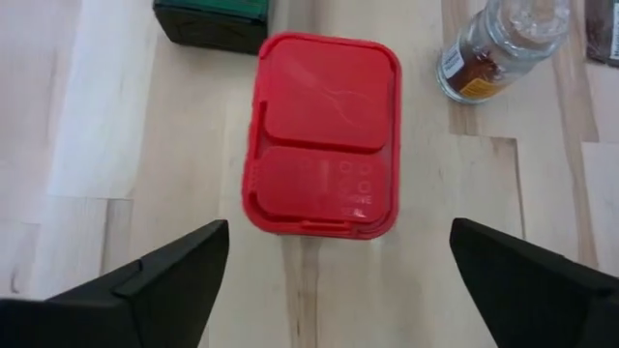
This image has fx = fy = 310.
1. sideways + vertical offset from gripper axis to the green box @ (224, 24)
A rough figure will do.
Left by 6 cm and up by 7 cm
2. lateral offset of the small jar @ (515, 34) from the gripper fingers? A rough figure will do.
Right by 8 cm
3. Looking at the wrist camera feed, what's the up/down separation between the red lid @ (323, 159) and the gripper's pointing line? A rough figure will do.
Up by 3 cm
4. How far above or below the gripper's pointing line does the small jar @ (515, 34) sit in the in-hand camera? A rough figure will do.
Up by 7 cm
5. Estimate depth: the green box @ (224, 24). A rough figure will do.
16 cm
6. tcp to the small jar @ (515, 34) along the approach axis, how far
A rough figure will do.
6 cm
